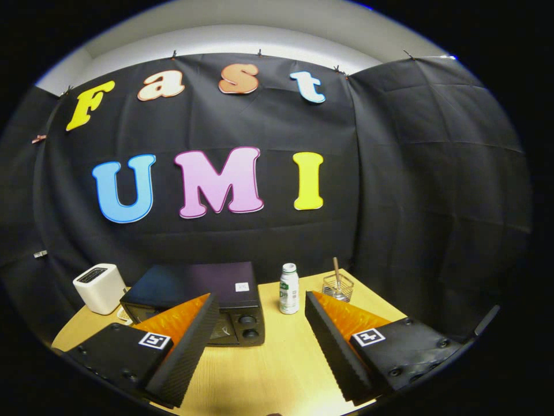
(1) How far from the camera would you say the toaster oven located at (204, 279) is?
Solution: 42.4 centimetres
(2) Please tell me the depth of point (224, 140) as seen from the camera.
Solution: 80.7 centimetres
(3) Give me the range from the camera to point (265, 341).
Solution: 38.1 centimetres
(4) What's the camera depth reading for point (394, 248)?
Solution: 89.3 centimetres
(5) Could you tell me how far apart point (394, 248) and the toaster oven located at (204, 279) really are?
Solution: 96.9 centimetres
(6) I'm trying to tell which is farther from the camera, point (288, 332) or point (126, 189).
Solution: Point (126, 189)
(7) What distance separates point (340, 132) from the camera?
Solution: 101.8 centimetres
